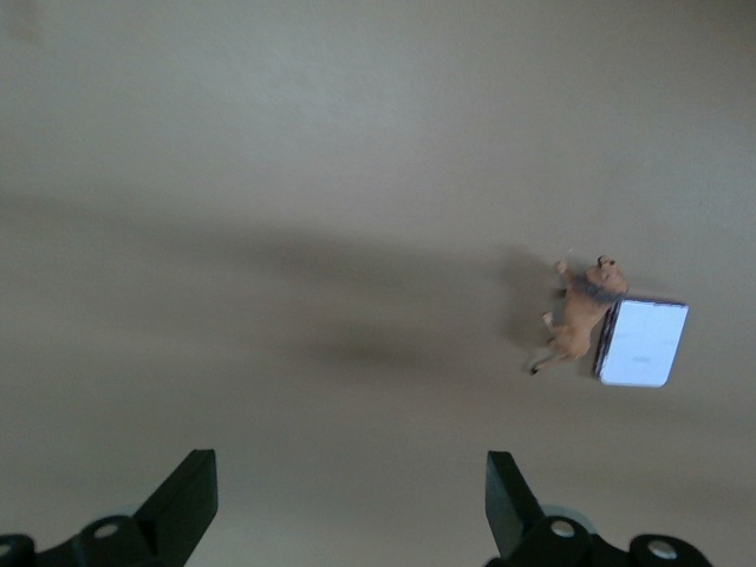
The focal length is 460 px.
<question>What advance is still needed to bring the fingertips level with the brown plush keychain, in mm? No need to be exact.</question>
<answer>201</answer>
<question>Is the brown plush keychain found on the right side of the jaws from the camera's view?</question>
<answer>yep</answer>
<question>For the brown plush keychain, give the up-or-down offset from the gripper's boresight in the wrist image. [mm] No need to be exact.</question>
<answer>up 44</answer>
